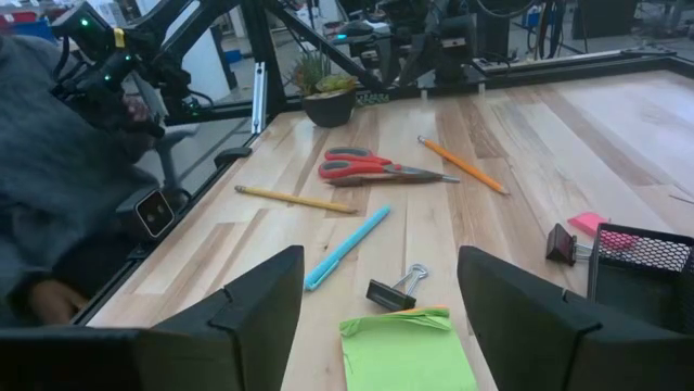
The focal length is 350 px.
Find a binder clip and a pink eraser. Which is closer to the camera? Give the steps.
Binder clip: pixel (565, 250), depth ≈ 27.7 cm
Pink eraser: pixel (587, 222), depth ≈ 30.8 cm
Comparison: 27.7 < 30.8
Closer to the camera: binder clip
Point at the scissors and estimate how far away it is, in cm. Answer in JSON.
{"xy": [350, 161], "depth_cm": 47.5}
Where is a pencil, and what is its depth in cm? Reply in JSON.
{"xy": [432, 146], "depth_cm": 49.5}
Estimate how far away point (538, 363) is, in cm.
6.8
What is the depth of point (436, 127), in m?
0.557
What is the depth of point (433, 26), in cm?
50.0
